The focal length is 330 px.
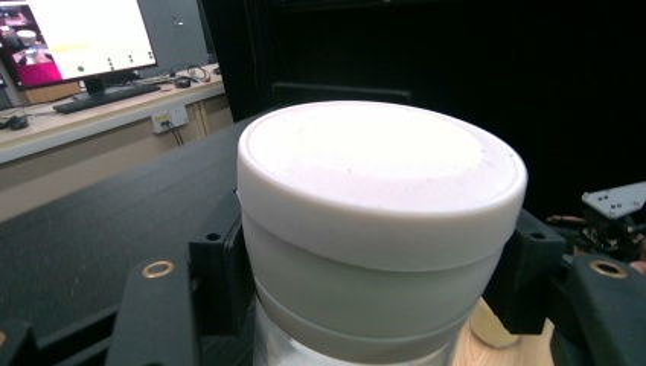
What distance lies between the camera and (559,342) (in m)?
0.069

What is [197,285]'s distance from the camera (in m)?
0.075

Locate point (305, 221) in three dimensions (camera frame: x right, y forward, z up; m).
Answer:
(-0.003, 0.057, -0.007)

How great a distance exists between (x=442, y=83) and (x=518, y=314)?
1.190 metres

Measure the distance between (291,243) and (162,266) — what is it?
32 millimetres

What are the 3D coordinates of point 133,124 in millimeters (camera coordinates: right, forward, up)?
(-757, 1322, 234)

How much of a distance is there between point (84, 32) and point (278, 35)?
31.92 inches

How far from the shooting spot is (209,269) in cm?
7.5

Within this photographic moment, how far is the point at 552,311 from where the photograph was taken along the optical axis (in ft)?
0.241

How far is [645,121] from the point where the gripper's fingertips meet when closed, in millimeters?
1137

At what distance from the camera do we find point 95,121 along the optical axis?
3.938 ft

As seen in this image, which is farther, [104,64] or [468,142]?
[104,64]

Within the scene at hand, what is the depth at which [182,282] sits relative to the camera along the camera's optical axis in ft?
0.217

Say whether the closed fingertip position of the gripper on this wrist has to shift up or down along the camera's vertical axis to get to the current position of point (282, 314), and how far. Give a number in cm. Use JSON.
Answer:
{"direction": "down", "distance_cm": 2.3}

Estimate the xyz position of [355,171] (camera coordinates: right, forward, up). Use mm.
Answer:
(7, 63, 2)

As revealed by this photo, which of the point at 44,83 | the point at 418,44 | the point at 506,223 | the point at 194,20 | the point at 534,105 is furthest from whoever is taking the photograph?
the point at 194,20

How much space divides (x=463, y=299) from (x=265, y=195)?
45 mm

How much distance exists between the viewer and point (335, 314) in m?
0.065

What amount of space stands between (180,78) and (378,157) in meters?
1.765

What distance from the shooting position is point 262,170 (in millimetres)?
62

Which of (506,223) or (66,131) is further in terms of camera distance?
(66,131)

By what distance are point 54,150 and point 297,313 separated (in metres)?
1.409

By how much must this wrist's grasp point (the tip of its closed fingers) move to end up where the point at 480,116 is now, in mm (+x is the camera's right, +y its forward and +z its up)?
(526, 994, 228)

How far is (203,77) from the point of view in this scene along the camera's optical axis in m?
1.663

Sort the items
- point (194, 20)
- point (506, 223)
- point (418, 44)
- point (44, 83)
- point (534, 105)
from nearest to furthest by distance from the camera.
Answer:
point (506, 223) < point (534, 105) < point (418, 44) < point (44, 83) < point (194, 20)

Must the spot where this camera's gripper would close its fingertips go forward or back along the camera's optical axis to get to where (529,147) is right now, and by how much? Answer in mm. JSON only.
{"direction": "forward", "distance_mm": 931}

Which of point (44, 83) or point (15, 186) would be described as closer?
point (15, 186)
